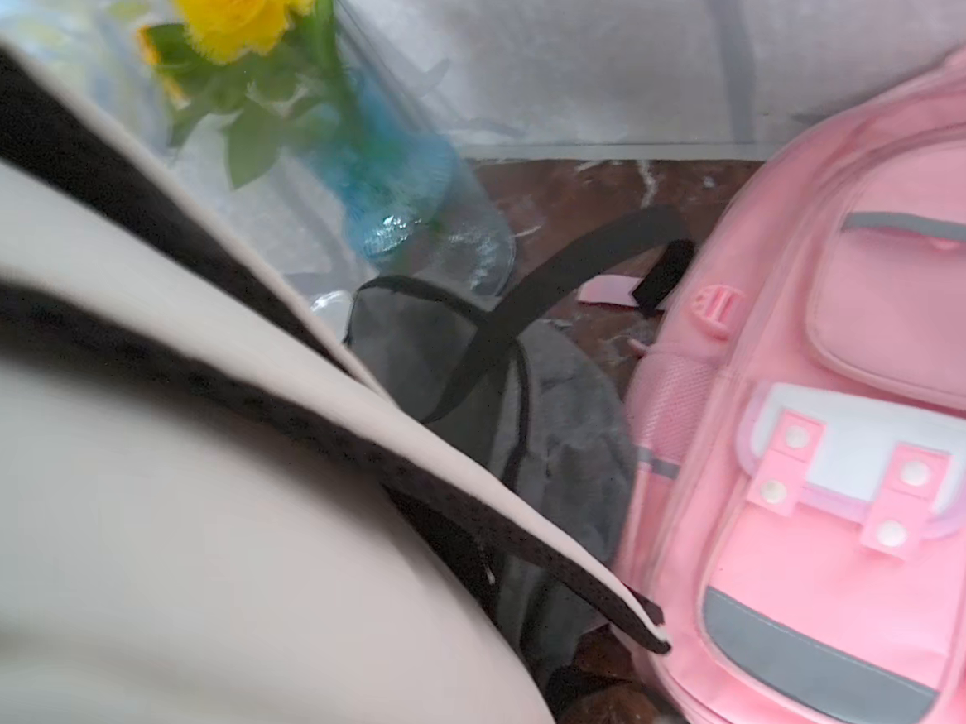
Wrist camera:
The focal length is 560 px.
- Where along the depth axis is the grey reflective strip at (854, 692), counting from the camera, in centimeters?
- 26.6 centimeters, roughly.
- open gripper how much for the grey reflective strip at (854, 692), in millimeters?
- Close to 30 millimeters.
